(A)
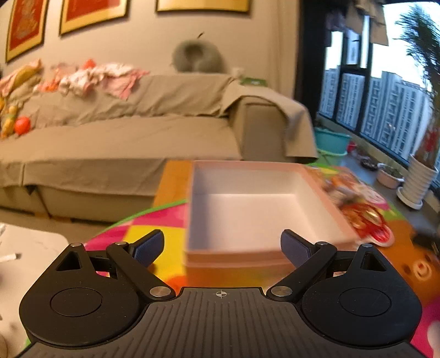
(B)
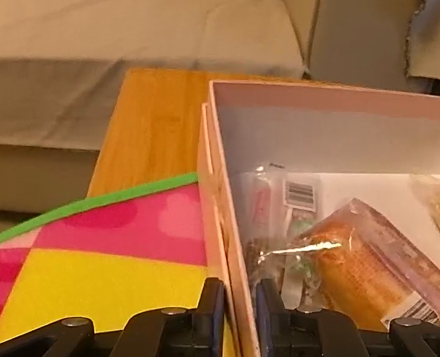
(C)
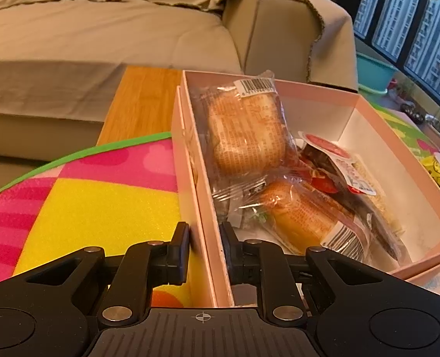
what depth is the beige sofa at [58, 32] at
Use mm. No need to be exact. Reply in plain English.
Somewhere near 639 mm.

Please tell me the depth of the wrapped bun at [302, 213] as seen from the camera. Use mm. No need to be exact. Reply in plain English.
Close to 186 mm.

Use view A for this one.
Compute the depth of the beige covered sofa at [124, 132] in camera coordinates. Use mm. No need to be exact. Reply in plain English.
Depth: 911 mm.

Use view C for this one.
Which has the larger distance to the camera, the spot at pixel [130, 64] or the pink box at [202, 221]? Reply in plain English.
The more distant is the spot at pixel [130, 64].

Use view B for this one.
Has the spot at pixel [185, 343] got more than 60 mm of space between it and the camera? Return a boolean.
True

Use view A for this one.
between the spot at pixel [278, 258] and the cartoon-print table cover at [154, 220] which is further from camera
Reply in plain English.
the cartoon-print table cover at [154, 220]

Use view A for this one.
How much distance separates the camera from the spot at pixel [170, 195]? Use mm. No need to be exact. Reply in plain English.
Around 385 mm.

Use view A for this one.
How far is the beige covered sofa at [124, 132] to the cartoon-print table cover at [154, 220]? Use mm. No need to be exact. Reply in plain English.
The distance is about 765 mm.

